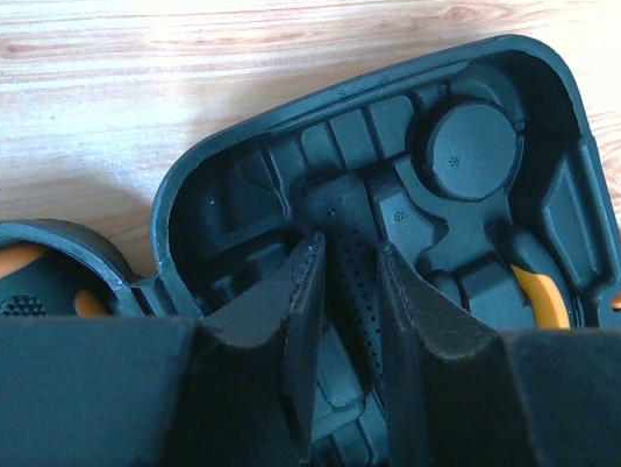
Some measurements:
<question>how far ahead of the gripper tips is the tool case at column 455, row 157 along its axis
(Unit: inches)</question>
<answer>Approximately 1.1 in.</answer>
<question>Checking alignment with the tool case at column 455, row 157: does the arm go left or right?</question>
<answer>Right!</answer>
